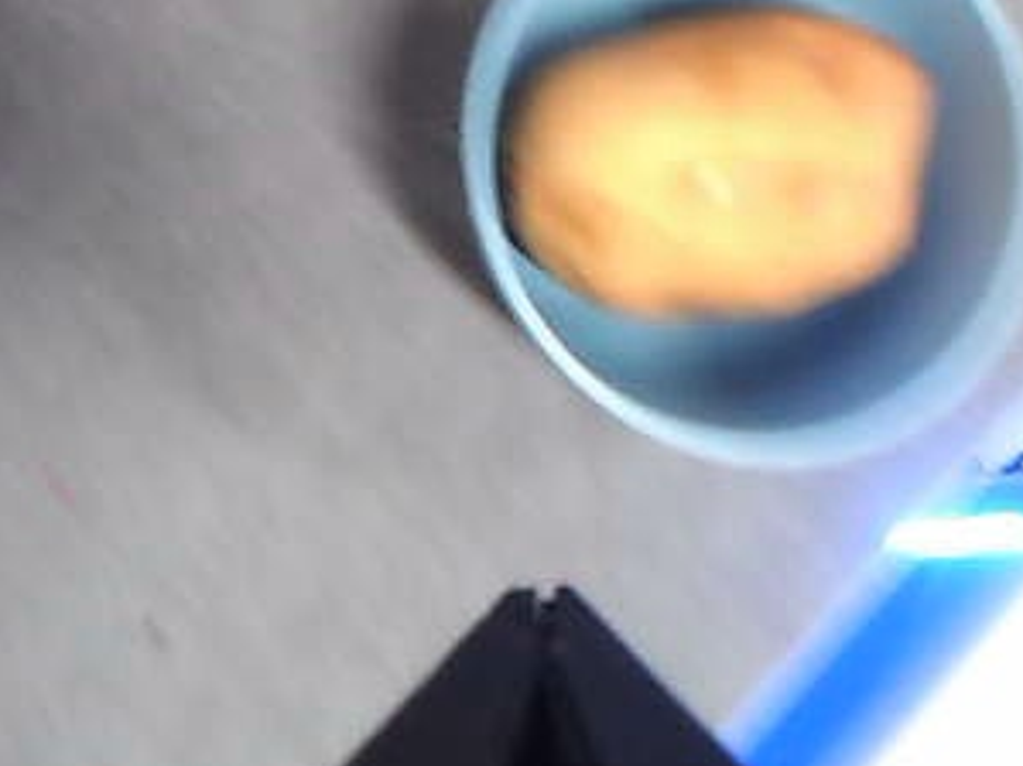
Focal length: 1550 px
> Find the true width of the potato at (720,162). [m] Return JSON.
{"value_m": 0.061}
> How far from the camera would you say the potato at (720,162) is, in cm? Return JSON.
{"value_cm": 29.9}
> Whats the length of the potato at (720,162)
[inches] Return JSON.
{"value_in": 3.4}
